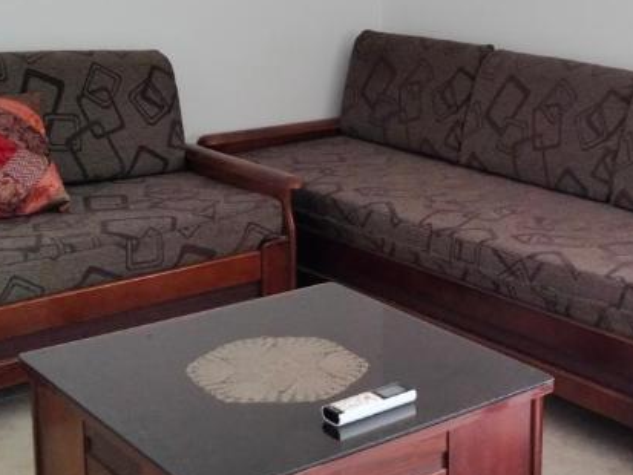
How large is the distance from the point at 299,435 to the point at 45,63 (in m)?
1.96

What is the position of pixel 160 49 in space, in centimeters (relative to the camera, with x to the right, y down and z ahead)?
(-52, -63, 389)

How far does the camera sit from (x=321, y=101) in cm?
435

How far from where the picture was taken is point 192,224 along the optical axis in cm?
322

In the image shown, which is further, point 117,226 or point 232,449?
point 117,226

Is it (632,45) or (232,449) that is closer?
(232,449)

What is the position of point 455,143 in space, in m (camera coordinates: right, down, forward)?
(0.47, -0.32, 3.79)

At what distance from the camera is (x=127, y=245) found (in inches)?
122

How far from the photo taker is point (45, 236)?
3016 millimetres

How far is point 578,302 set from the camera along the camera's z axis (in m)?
2.74

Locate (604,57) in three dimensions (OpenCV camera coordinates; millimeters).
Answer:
(914, -573, 3528)

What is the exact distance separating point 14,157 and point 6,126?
102 millimetres

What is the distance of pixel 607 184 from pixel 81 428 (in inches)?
69.4

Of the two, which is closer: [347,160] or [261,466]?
[261,466]

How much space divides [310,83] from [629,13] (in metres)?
1.32

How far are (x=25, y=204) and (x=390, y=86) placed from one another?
144 cm

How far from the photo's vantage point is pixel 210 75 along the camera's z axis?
404 cm

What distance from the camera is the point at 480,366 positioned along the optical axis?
220cm

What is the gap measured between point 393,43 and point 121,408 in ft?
7.75

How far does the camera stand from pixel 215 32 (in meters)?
4.01

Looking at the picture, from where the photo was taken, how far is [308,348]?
229cm

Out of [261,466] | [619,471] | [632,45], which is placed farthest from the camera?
[632,45]

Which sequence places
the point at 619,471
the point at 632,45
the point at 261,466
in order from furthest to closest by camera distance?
the point at 632,45 → the point at 619,471 → the point at 261,466
